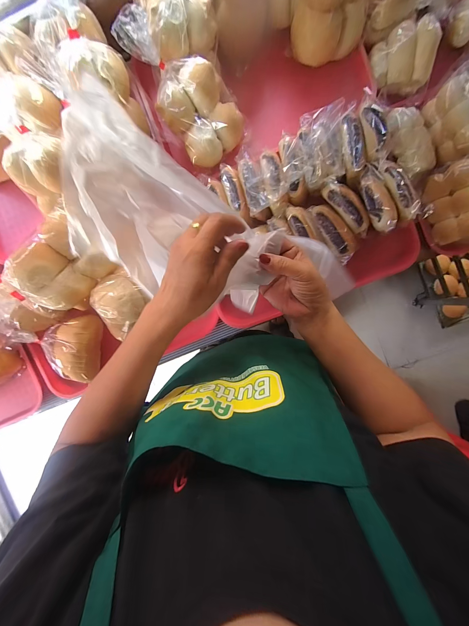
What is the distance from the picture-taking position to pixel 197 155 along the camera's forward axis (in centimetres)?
43.0

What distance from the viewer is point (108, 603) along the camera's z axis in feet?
0.473

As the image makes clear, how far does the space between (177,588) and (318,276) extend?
292 mm

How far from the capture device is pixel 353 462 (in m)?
0.190

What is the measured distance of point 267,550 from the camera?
5.94 inches

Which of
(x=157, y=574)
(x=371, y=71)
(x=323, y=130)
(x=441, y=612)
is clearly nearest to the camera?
(x=441, y=612)

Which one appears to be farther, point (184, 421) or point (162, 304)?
point (162, 304)

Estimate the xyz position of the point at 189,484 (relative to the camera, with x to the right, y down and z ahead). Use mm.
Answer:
(-37, 139, 191)

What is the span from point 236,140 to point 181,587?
57.5 centimetres

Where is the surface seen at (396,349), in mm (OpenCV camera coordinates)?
(806, 184, 1171)

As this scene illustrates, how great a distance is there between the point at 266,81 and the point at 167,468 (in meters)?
0.690

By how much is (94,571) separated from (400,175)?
60.8cm

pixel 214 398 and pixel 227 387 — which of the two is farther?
pixel 227 387

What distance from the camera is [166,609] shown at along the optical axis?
13.7 cm

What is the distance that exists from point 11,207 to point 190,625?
2.321 ft

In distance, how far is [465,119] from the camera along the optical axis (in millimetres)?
396

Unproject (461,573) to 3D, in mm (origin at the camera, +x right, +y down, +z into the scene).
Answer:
(127, 146, 132)

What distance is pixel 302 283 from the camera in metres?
0.284

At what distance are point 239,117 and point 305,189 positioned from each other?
0.570 ft

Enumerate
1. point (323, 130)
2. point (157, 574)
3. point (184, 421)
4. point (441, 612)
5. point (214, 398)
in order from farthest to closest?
point (323, 130)
point (214, 398)
point (184, 421)
point (157, 574)
point (441, 612)

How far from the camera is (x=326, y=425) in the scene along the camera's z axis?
218 millimetres

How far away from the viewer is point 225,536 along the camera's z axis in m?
0.161

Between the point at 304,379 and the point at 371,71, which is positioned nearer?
the point at 304,379
